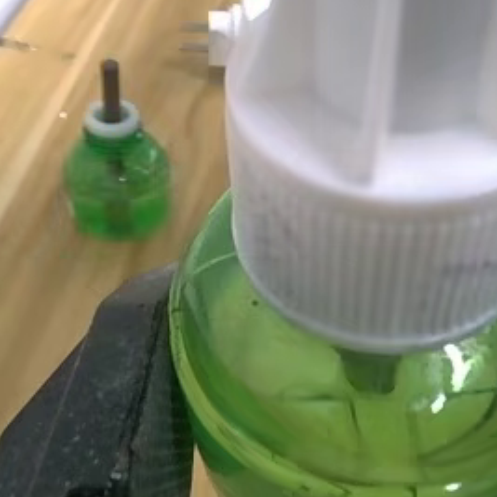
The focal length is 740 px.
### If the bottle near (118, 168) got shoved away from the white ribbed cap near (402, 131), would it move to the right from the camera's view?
no

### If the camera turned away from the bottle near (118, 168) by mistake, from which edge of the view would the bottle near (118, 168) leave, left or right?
left

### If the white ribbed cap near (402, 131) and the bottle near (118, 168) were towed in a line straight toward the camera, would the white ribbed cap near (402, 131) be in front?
yes

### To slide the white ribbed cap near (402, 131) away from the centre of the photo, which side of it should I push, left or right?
left

